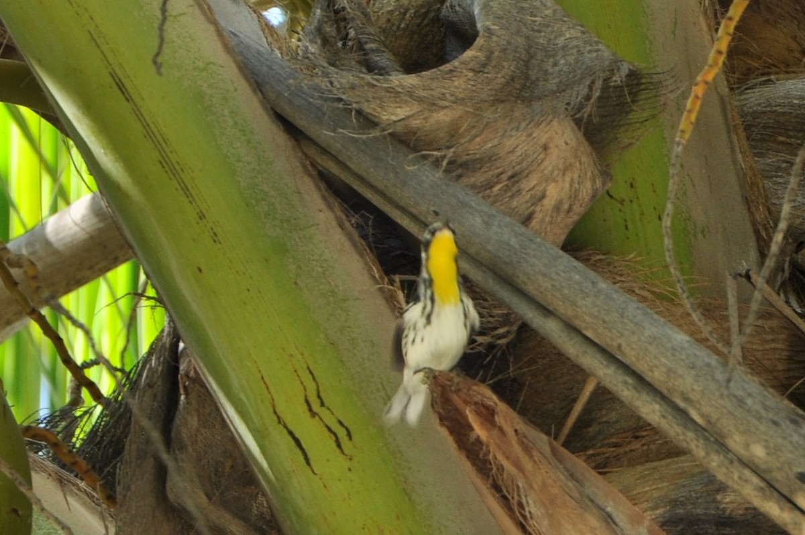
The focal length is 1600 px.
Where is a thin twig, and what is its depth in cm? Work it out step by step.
Position in the image: (577, 407)
Opposite edges: (558, 443), (595, 377)
Apparent span = √((595 - 558)² + (443 - 377)²) = 76 px
True span ≈ 4.4 cm
Distance = focal length · true span / apparent span = 1600 · 4.4 / 76 = 92.6 cm
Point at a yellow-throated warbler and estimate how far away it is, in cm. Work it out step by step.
Position in the image: (431, 324)
Opposite edges: (409, 424), (451, 228)
Apparent span = √((451 - 409)² + (424 - 228)²) = 200 px
True span ≈ 11.1 cm
Distance = focal length · true span / apparent span = 1600 · 11.1 / 200 = 88.8 cm
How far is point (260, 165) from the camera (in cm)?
88.8
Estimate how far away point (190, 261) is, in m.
0.87
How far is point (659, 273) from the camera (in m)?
0.98
